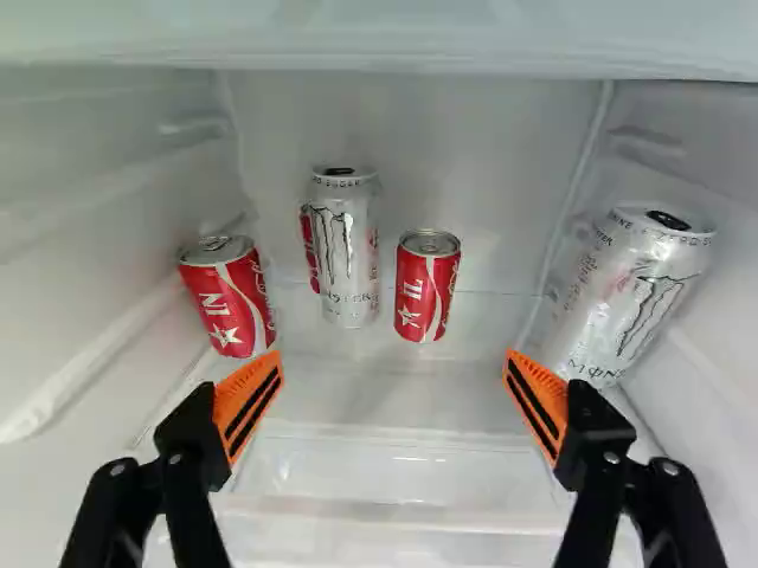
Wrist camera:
Q: How long would the red can at <428, 251> be if I held it up to a ruler?
A: 11.0 cm
Q: Tell me the width of the red can at <428, 251> in the real world.
A: 5.1 cm
Q: distance the tall silver can at <344, 192> and the red can at <428, 251>
A: 8.3 cm
